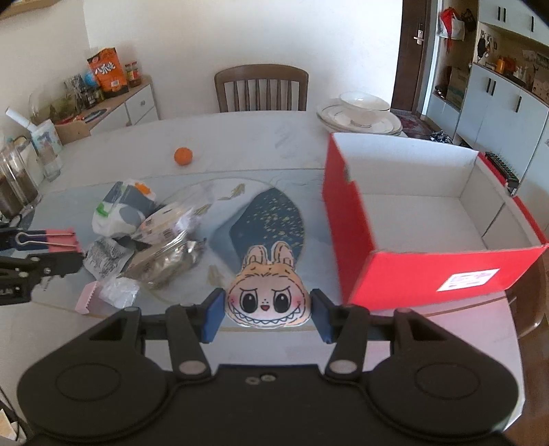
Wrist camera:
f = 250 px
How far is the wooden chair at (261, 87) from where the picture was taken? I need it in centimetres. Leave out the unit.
113.3

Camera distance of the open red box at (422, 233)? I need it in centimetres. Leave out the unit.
33.5

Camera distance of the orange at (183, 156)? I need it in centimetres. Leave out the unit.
46.5

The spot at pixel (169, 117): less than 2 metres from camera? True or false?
True

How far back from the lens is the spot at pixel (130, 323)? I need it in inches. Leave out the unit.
2.9

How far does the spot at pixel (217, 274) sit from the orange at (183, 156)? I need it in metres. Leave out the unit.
0.275

